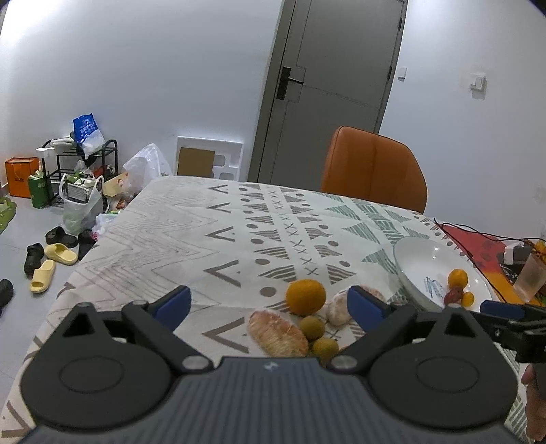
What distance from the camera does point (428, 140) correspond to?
1182 millimetres

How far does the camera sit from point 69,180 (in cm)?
122.9

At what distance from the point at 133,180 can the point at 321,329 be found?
1600 mm

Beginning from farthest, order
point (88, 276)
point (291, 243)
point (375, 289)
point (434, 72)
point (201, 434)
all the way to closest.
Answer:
point (434, 72) > point (291, 243) > point (375, 289) > point (88, 276) > point (201, 434)

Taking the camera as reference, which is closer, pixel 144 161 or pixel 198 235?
pixel 198 235

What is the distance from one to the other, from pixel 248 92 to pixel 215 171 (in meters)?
0.593

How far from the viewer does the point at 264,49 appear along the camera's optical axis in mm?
1342

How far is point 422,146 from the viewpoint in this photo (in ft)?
4.051

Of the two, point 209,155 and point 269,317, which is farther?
point 209,155

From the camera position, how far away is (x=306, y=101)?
155.2cm

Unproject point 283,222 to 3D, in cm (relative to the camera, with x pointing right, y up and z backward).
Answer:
(2.2, 1.0, -42.8)

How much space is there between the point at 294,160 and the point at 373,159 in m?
0.968

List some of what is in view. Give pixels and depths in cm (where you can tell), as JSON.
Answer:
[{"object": "black rack", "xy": [85, 164], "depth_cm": 139.8}, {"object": "orange chair", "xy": [374, 169], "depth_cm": 85.4}, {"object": "orange box", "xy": [21, 177]}, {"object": "grey door", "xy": [328, 92], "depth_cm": 152.9}]

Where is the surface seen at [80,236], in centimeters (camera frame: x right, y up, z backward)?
(-119.5, -5.1, -127.0)

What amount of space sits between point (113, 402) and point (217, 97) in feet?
5.666

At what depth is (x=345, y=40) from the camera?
4.367 feet

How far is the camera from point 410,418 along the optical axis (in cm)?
3.6

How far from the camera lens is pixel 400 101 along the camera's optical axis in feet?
4.660
